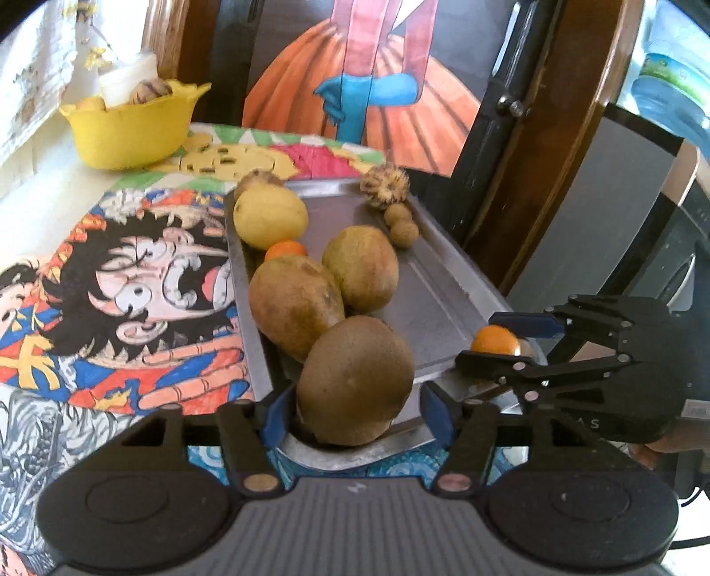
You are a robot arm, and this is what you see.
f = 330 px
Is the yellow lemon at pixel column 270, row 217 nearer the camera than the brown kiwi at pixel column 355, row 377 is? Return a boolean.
false
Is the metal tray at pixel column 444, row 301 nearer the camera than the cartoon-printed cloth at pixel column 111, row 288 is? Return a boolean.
false
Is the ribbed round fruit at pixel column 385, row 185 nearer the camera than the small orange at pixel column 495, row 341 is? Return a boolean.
false
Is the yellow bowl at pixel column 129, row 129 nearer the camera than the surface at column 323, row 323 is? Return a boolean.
false
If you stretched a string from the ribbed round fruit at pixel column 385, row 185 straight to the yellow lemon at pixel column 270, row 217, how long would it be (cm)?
14.2 cm
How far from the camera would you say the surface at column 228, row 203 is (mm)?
291 mm
